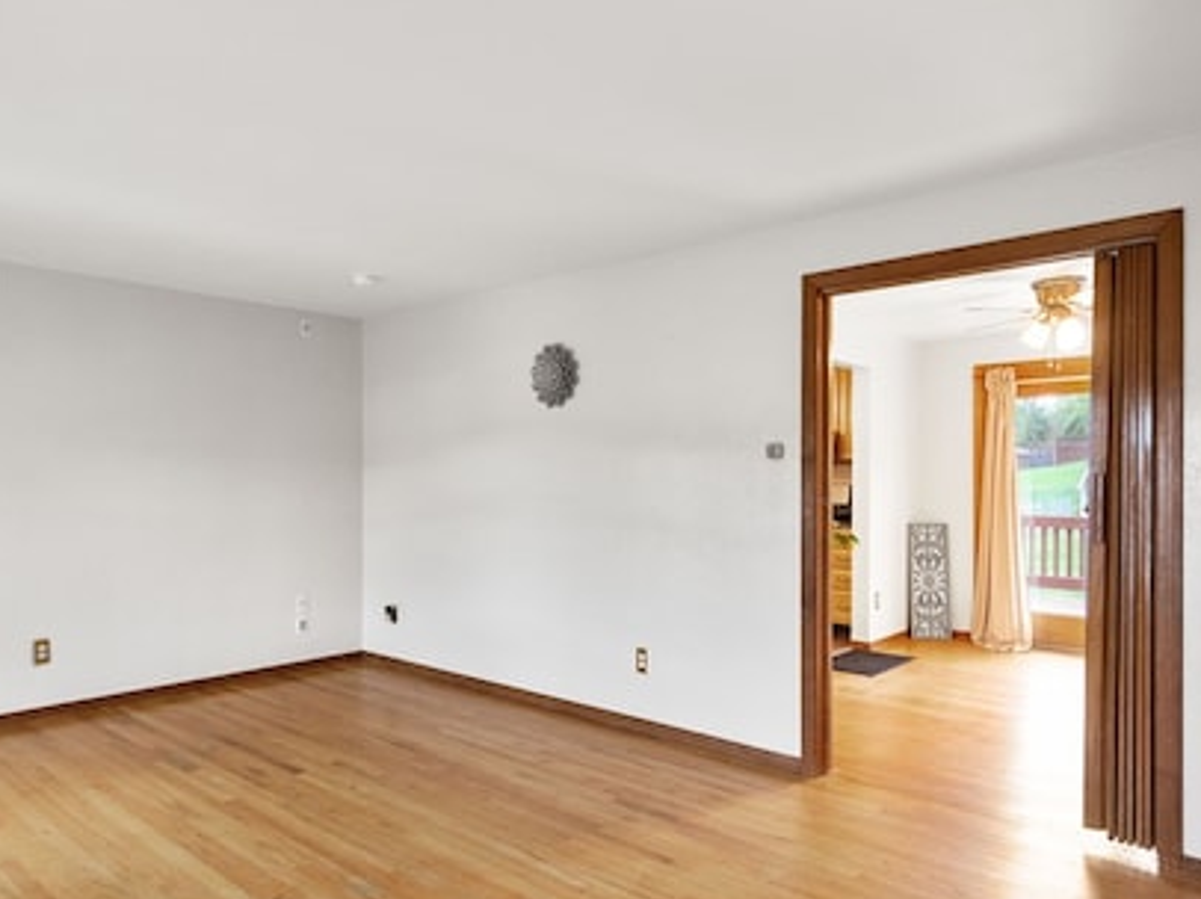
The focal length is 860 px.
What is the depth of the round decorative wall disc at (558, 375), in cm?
481.2
